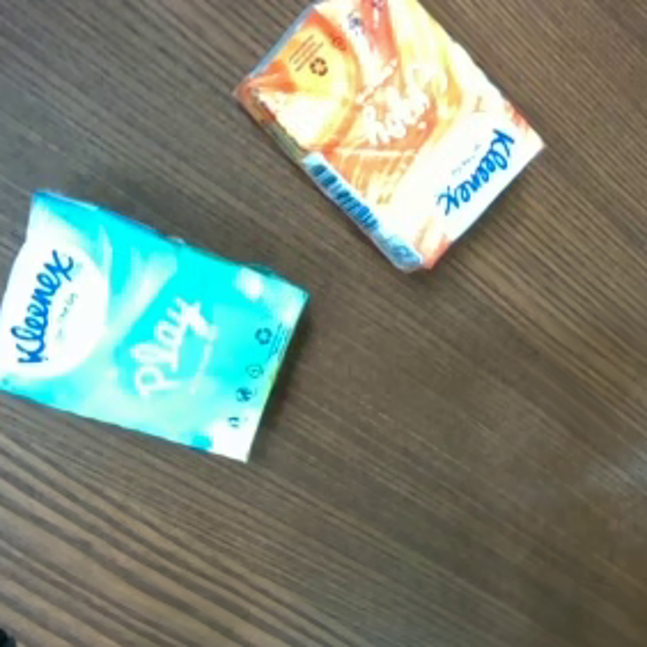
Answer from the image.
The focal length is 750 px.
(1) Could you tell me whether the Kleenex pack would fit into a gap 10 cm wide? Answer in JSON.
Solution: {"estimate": true}
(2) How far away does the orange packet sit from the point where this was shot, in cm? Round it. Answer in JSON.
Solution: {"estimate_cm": 20}
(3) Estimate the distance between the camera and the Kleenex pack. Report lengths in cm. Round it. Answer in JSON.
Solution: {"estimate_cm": 19}
